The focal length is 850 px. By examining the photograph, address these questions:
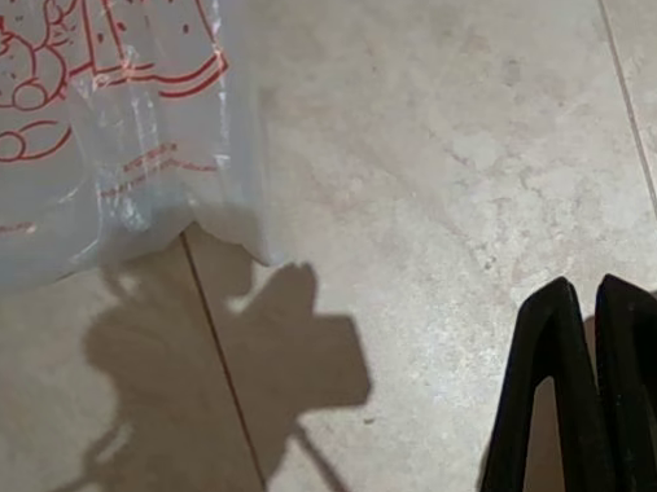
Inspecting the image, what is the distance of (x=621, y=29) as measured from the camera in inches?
21.84

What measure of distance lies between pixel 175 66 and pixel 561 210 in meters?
0.25

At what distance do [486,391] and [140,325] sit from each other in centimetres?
22.4

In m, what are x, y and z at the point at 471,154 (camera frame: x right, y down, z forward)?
(0.094, -0.060, 0.556)

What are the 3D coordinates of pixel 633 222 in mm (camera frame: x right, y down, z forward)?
(206, -18, 550)

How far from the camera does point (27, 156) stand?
1.674 feet

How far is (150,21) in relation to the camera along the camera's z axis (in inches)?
18.55

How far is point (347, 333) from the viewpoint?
21.79 inches

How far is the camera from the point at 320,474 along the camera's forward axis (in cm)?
54.7

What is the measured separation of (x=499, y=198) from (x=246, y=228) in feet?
0.56

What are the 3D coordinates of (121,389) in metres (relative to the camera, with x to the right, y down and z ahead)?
(-0.127, 0.091, 0.556)

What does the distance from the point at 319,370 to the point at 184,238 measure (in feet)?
0.39

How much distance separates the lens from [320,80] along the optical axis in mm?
561

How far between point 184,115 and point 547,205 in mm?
234

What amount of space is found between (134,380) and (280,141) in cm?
17.6

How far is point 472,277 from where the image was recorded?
1.813 feet

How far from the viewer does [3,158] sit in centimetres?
51.2

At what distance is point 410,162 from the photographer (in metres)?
0.56
